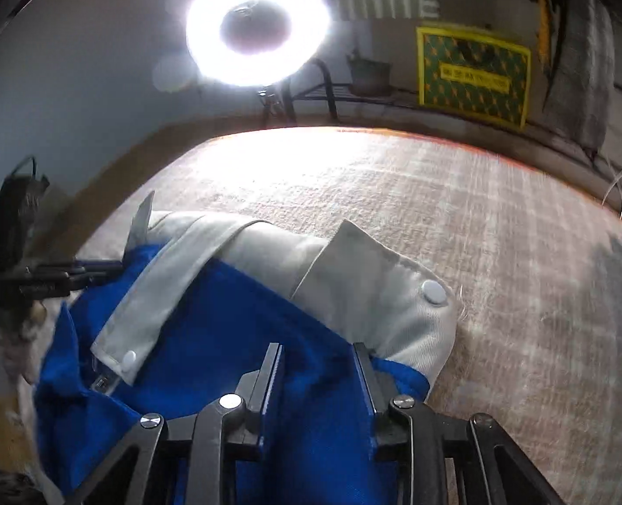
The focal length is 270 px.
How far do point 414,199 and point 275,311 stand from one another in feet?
0.680

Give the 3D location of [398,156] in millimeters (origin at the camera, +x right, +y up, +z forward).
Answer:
(119, 134, 340)

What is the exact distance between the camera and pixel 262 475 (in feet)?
0.279

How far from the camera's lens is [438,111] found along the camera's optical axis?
0.683 m

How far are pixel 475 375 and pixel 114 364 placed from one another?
0.233 metres

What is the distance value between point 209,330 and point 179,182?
395mm

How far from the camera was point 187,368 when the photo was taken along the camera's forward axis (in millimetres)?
128

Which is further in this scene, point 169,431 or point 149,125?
point 149,125

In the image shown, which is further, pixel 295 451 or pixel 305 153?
pixel 305 153

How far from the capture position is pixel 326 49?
839 millimetres

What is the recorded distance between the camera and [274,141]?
458 mm

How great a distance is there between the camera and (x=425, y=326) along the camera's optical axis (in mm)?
119

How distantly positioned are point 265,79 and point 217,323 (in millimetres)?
543

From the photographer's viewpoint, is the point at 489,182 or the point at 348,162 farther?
the point at 348,162

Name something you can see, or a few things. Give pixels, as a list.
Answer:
- bright ring light (256, 27)

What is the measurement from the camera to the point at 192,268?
0.523 feet

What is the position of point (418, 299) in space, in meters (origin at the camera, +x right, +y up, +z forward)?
(0.055, -0.024, 0.130)

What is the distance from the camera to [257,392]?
0.262 ft
